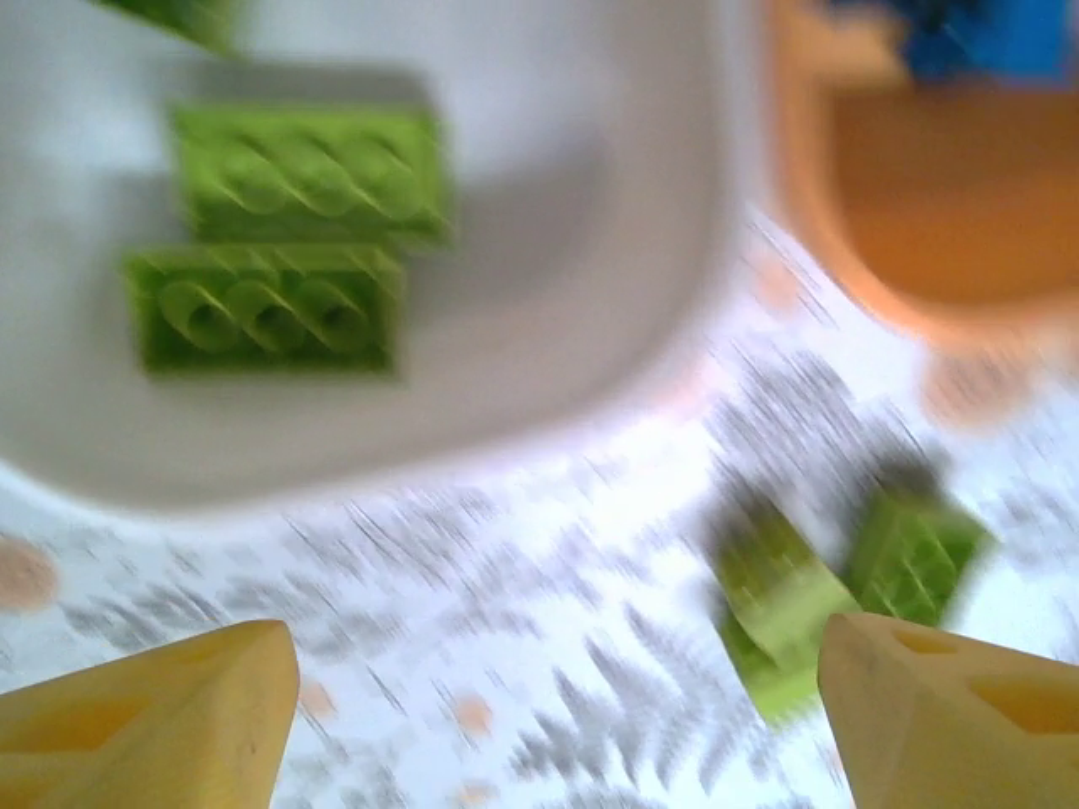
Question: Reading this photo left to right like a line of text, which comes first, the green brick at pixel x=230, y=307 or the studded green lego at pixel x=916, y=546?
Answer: the green brick

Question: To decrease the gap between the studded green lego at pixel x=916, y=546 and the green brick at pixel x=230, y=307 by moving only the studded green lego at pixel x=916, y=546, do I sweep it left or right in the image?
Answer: left

